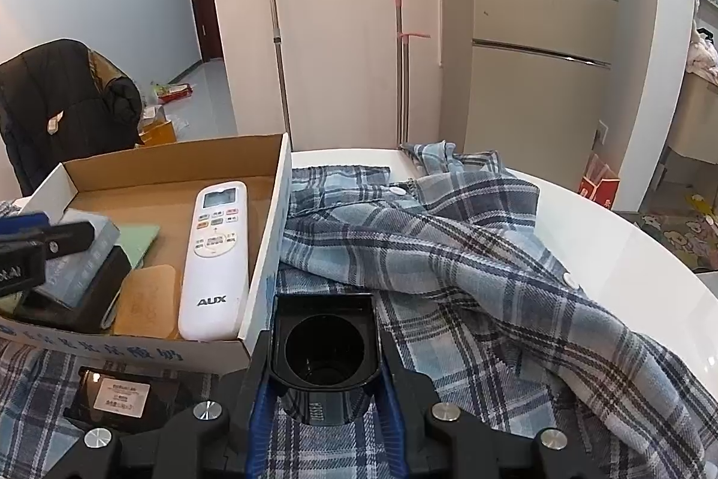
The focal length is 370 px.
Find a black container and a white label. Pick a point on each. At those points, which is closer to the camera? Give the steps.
Black container: at (323, 361), depth ≈ 12.0 cm
White label: at (117, 397), depth ≈ 15.7 cm
Compare the depths: 12.0 < 15.7
Closer: black container
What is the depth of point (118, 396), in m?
0.158
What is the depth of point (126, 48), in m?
2.446
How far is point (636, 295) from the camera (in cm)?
19.7
